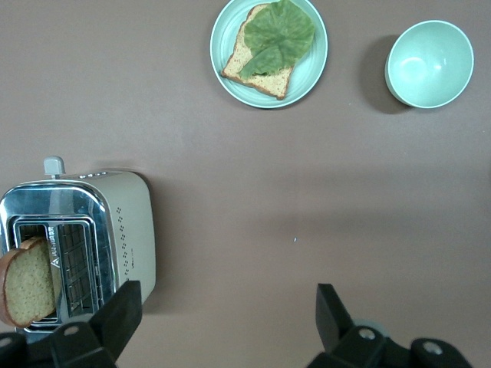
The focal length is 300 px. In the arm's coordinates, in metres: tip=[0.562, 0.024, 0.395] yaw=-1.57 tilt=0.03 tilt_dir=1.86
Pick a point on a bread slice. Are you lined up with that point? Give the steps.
Bread slice: pixel (26, 281)
Where the gripper would land: (248, 200)
Gap right in the picture ~ -0.283 m
Gap up in the picture ~ -0.074 m
Picture right, in the arm's axes = (cos(yaw), sin(yaw)) = (cos(-1.57), sin(-1.57)) = (0.001, -1.000)
Picture up, in the arm's axes = (-sin(yaw), cos(yaw)) = (1.000, 0.001)
Move = gap right * picture right + gap up * picture up = -0.283 * (0.001, -1.000) + (-0.074) * (1.000, 0.001) = (-0.074, 0.283) m
Goal = tip + move = (0.562, 0.024) + (-0.074, 0.283) = (0.488, 0.307) m
Length of the move = sqrt((-0.074)**2 + 0.283**2) = 0.293 m
Lined up (within 0.02 m)? 0.293 >= 0.02, so no
